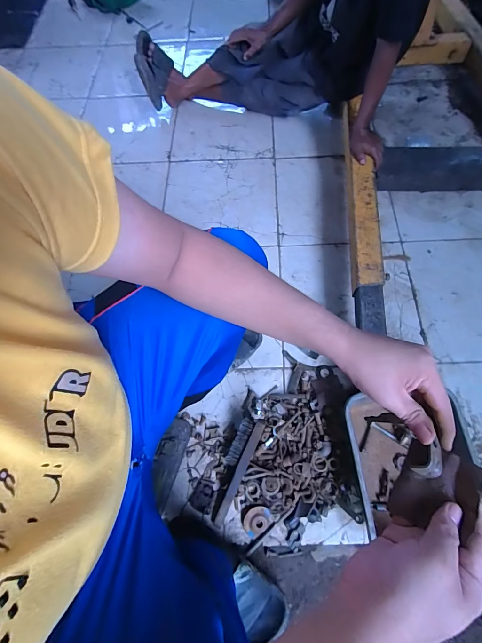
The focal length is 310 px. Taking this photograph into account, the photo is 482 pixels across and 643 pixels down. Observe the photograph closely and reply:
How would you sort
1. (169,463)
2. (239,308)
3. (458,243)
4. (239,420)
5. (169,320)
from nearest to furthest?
1. (239,308)
2. (169,320)
3. (169,463)
4. (239,420)
5. (458,243)

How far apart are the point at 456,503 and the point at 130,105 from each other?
1647mm

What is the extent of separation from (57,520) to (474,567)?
326 mm

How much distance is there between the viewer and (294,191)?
1.059 metres

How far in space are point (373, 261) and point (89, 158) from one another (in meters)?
0.697

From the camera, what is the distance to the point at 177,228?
0.368m

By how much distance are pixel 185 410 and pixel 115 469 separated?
528 millimetres

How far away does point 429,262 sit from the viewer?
0.908 metres

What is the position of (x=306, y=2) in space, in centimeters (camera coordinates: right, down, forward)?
(19.6, -94.1, 84.8)

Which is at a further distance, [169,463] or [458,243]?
[458,243]

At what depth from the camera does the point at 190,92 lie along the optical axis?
1.129m

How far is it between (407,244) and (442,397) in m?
0.781

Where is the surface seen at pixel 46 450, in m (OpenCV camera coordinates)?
(-0.134, 0.089, 0.242)

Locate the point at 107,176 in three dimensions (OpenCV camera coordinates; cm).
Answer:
(-10.6, -11.9, 25.8)

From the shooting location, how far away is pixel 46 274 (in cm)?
22.8

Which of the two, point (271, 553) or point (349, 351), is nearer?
point (349, 351)

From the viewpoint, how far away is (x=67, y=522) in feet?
0.844

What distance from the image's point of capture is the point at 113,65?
4.381 feet

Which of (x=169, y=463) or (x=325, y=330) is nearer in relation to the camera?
(x=325, y=330)

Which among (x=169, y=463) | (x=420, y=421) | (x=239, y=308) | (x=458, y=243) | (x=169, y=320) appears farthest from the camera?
(x=458, y=243)

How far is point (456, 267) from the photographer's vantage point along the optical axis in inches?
35.05

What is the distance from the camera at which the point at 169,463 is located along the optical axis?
2.355 feet

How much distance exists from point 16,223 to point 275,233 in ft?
2.940
